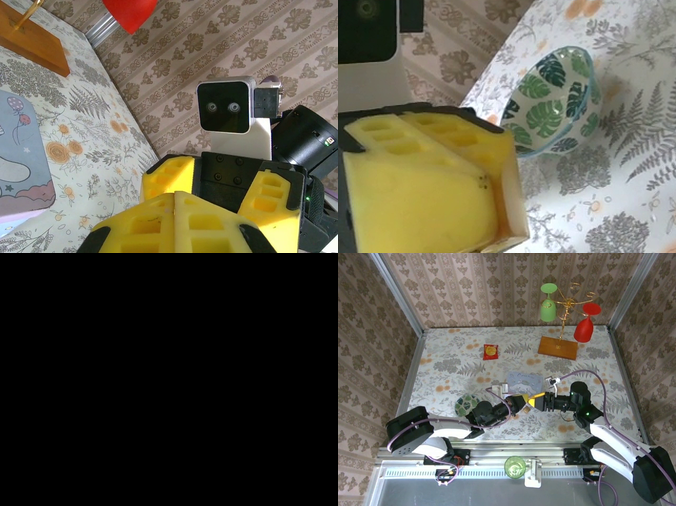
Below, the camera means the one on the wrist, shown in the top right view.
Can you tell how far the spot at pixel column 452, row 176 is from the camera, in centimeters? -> 9.2 cm.
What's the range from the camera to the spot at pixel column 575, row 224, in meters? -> 0.360 m.
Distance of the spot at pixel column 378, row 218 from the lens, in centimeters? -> 9.6 cm.
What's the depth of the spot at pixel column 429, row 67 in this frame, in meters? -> 0.752 m.
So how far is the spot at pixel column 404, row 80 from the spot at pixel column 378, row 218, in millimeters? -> 84 mm.
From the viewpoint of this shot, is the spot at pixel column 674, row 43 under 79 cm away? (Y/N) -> Y.
